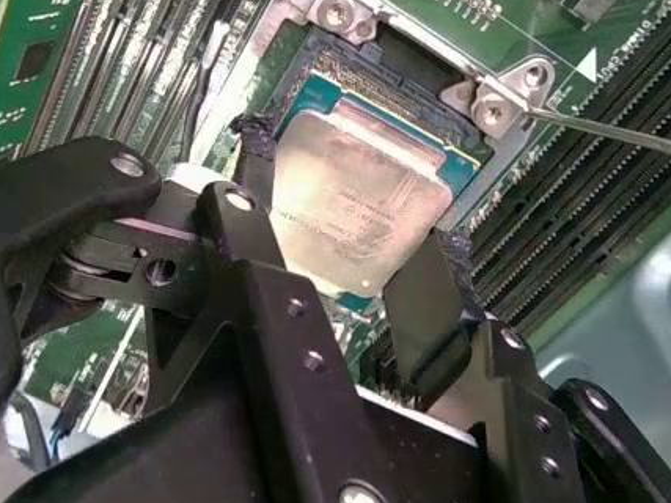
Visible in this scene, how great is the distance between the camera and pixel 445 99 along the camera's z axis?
0.526 feet

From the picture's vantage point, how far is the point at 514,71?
15.8 centimetres

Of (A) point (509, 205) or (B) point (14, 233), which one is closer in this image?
(B) point (14, 233)

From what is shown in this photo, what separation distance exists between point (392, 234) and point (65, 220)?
0.279 ft

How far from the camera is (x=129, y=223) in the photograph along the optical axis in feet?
0.318

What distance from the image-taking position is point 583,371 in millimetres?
188

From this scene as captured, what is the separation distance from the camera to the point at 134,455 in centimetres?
6.1

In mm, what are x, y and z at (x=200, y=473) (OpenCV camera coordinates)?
(-14, 23, 63)

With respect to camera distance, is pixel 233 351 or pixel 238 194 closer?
pixel 233 351

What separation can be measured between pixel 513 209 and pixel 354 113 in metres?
0.062

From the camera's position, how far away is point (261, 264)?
91mm

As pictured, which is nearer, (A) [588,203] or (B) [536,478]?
(B) [536,478]

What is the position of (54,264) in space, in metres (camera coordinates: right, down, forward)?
(-0.044, 0.002, 0.095)

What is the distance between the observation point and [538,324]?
20.0 cm

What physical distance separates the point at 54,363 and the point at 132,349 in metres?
0.031

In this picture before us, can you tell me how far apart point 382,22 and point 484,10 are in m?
0.024

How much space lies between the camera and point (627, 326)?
18.3 centimetres

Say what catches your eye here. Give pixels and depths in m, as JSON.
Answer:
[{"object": "cpu", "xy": [368, 181], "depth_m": 0.144}]
